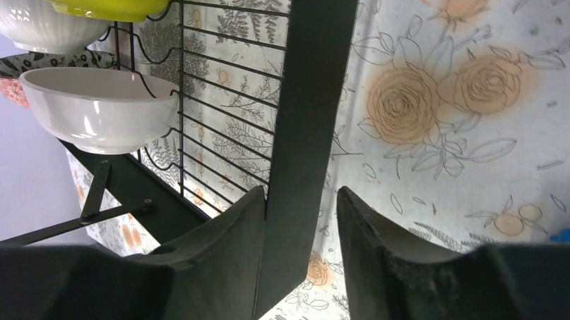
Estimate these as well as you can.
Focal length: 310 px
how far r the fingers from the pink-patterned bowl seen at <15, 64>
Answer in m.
About 0.377 metres.
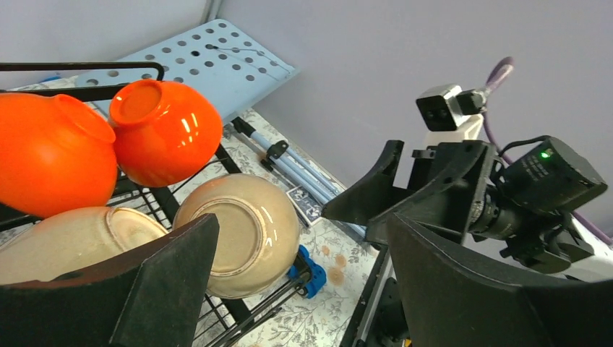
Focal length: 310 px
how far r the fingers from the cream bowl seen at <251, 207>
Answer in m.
About 0.099 metres.
